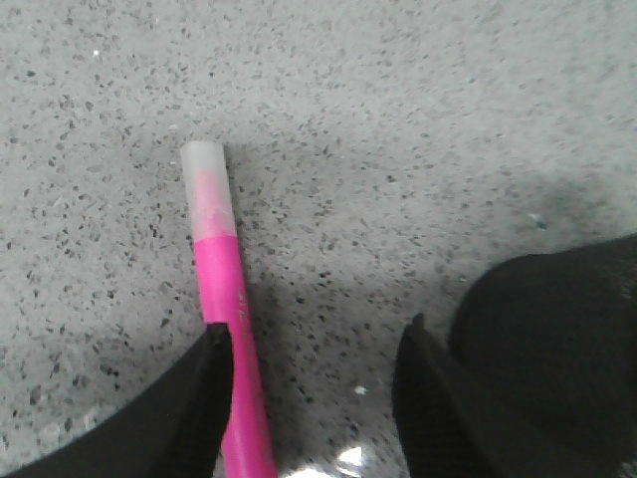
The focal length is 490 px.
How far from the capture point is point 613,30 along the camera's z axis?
22.8 centimetres

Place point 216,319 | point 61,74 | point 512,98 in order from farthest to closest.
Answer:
1. point 512,98
2. point 61,74
3. point 216,319

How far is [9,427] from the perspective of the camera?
156 mm

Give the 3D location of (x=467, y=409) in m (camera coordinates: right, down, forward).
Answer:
(0.024, 0.031, 0.079)

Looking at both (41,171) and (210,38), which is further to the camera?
(210,38)

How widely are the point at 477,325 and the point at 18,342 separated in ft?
0.514

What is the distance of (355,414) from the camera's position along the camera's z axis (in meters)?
0.173

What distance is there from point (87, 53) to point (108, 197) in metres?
0.058

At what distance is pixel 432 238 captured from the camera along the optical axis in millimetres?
191

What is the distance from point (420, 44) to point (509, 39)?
4.1 cm

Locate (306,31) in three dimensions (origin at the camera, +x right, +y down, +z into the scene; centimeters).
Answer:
(-0.5, -7.8, 20.4)

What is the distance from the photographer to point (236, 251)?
169mm

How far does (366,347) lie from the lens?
0.585ft

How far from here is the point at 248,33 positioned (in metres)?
0.200

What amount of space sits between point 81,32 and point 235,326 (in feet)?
0.417

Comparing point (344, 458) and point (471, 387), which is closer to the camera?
point (471, 387)

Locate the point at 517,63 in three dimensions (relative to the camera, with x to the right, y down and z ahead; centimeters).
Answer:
(8.6, -6.8, 21.6)

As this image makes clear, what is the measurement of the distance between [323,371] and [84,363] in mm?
80

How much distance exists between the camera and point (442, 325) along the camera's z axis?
0.184 metres

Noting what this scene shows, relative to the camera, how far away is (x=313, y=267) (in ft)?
0.598

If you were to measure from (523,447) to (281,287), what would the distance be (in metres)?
0.118

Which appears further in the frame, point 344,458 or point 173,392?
point 344,458

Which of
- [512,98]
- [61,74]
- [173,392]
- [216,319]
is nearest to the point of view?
[173,392]
